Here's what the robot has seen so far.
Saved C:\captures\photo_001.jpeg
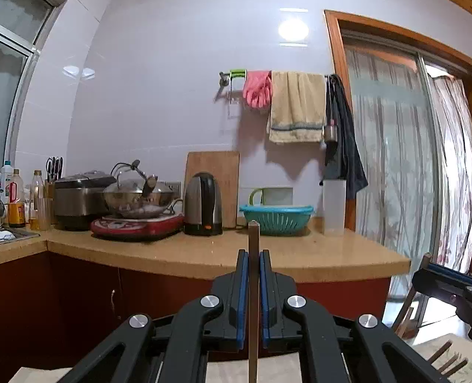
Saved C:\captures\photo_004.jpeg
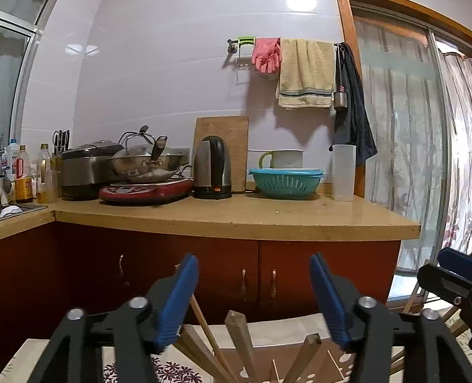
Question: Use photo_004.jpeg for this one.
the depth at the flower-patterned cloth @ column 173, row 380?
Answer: 257 millimeters or so.

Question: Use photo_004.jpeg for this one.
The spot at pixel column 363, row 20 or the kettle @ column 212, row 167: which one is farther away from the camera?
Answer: I think the spot at pixel column 363, row 20.

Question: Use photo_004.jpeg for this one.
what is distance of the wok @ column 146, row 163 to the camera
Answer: 737 millimeters from the camera.

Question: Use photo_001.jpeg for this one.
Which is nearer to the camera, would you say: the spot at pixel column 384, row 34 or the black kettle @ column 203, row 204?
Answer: The closer one is the black kettle @ column 203, row 204.

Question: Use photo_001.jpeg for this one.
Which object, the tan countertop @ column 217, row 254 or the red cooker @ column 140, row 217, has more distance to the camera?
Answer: I'd go with the red cooker.

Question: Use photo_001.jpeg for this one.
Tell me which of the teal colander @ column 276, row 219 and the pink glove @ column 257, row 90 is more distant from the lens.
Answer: The pink glove is the farther one.

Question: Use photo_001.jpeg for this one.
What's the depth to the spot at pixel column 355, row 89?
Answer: Looks like 1221 millimeters.

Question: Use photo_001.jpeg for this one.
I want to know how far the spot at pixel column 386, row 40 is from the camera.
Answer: 1064 millimeters, roughly.

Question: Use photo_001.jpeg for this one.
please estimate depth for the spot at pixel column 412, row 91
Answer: Around 1137 millimeters.

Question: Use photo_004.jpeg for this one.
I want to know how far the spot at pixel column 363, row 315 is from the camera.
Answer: Estimated at 64 millimeters.

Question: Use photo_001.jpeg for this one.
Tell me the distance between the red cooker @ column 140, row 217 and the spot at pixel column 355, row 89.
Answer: Close to 1409 millimeters.

